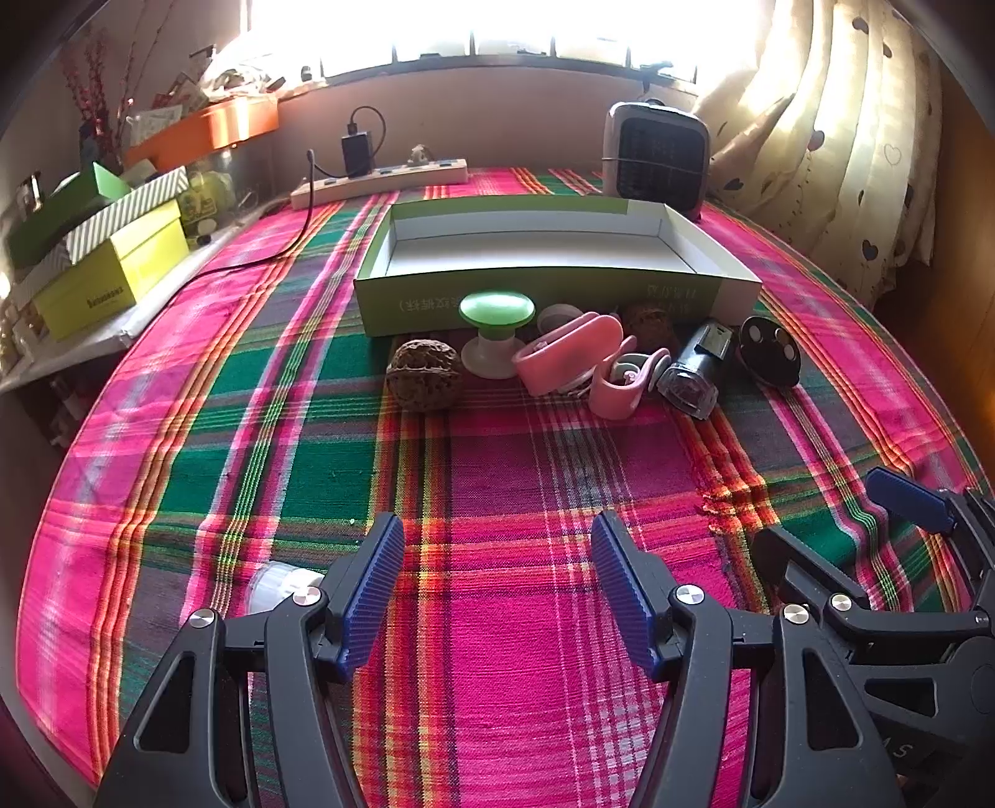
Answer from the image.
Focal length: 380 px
(1) Tell me how wide the walnut located at x=426, y=368 is. Measure in cm.
Solution: approximately 3.0 centimeters
(2) Tell me the distance from the camera to the walnut located at x=426, y=368. Measure in cm.
Solution: approximately 14.4 centimeters
(3) What's the distance from my viewpoint to the box located at x=596, y=253 (cm)?
Solution: approximately 26.8 centimeters
